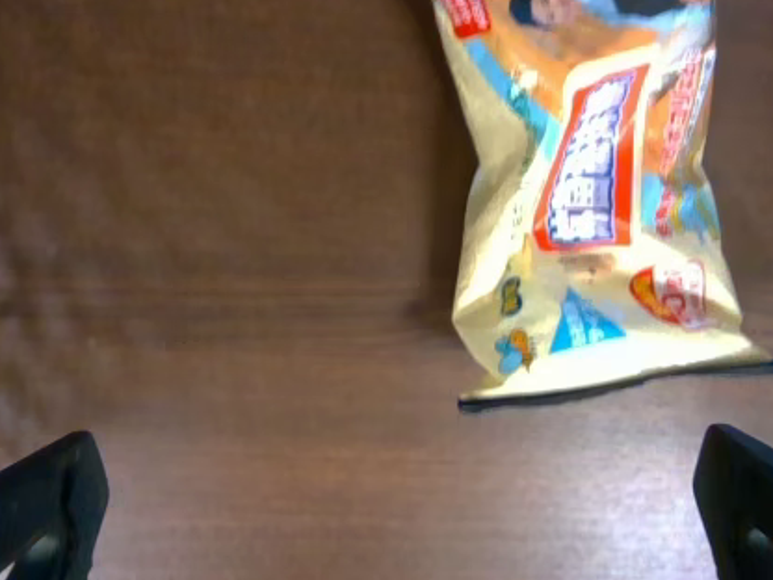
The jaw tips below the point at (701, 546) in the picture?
No

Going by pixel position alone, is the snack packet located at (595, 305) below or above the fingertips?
Above

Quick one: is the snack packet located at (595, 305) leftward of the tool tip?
No

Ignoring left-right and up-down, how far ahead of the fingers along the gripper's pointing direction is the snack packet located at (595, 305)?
0.146 m

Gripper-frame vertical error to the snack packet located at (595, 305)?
0.061 m down

